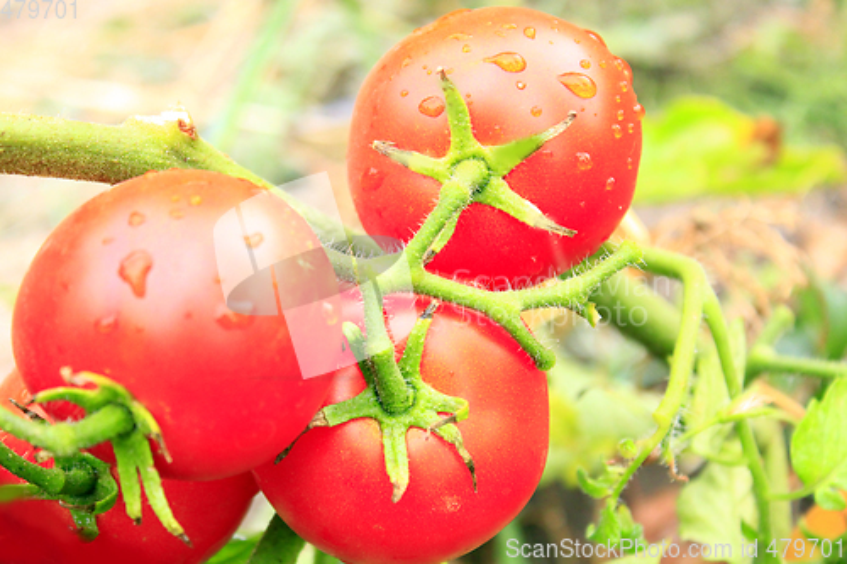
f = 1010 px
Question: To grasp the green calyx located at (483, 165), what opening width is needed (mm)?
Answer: 46

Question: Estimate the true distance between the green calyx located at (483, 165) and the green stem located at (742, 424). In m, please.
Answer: 0.100

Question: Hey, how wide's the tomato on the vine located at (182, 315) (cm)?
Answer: 5.7

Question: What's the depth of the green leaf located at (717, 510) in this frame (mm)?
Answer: 290

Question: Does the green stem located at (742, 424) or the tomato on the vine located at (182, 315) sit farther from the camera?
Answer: green stem

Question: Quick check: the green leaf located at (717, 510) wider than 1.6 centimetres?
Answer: Yes.

